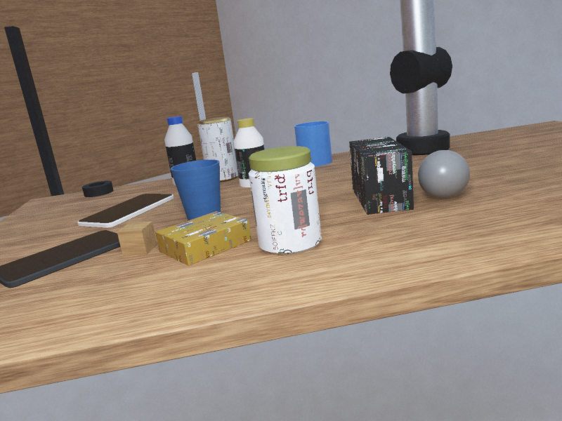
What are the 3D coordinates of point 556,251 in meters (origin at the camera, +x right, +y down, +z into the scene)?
(0.268, 0.040, 0.447)

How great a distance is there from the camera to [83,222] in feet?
2.377

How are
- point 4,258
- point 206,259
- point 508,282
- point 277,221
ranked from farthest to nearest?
point 4,258 > point 206,259 > point 277,221 > point 508,282

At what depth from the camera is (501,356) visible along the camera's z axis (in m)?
1.280

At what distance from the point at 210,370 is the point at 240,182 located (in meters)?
0.760

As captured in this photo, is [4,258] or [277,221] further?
[4,258]

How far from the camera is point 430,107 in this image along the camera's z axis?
0.921m

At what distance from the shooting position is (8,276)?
536mm

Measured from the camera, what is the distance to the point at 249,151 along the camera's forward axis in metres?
0.825

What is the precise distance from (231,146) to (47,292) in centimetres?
48.5

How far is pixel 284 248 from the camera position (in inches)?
20.00

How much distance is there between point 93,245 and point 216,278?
22.4 cm

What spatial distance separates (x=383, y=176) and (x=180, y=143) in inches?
18.09

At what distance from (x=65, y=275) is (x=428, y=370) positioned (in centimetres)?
104.5

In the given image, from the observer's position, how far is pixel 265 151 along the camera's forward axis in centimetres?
53.1

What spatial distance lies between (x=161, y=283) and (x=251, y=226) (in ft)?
0.584

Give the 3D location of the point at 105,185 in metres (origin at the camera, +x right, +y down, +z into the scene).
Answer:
(-0.358, -0.051, 0.931)

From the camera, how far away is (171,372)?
1394 mm

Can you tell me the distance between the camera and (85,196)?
3.062 ft

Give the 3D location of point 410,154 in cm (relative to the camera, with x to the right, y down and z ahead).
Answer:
(16.8, -7.2, 59.3)

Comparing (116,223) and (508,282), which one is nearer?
(508,282)

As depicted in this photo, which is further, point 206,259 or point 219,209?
point 219,209

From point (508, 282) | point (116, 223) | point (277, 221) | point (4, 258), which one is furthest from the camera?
point (116, 223)
